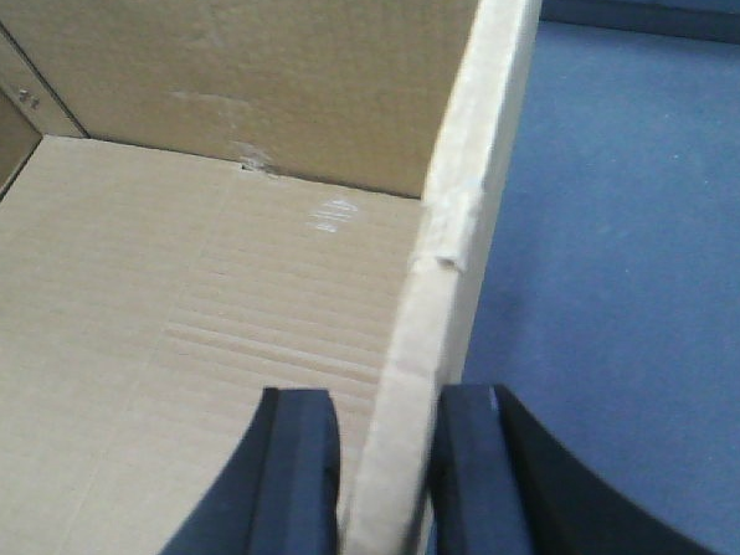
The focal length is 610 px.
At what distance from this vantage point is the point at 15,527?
0.939 ft

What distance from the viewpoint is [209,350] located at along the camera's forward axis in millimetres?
318

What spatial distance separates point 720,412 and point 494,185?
0.443 metres

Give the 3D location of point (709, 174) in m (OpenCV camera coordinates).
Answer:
(0.342, -0.104, 0.616)

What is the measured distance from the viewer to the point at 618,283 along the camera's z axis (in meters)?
0.545

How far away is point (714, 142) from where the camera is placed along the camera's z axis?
0.642m

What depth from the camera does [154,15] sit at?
0.927ft

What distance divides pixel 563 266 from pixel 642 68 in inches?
12.64

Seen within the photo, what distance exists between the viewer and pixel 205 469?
0.286m

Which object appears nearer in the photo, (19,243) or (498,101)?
(498,101)

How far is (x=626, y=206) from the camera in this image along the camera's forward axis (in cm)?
59.7

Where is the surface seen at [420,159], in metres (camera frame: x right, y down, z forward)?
(0.027, -0.062, 0.322)

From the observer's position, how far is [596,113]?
677 mm

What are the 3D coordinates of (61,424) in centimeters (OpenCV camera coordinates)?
(-15.2, 7.2, 30.8)

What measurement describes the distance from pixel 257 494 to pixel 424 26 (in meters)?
0.206

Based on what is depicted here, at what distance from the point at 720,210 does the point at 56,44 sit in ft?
1.867

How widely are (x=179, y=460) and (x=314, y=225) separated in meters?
0.141

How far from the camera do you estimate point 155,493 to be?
0.931 feet

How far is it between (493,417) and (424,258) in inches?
1.11

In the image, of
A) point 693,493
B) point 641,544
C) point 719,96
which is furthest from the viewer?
point 719,96

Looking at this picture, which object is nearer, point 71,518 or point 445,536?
point 445,536

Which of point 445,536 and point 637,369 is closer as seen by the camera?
point 445,536

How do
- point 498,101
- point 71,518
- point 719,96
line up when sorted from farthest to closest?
point 719,96 > point 71,518 > point 498,101
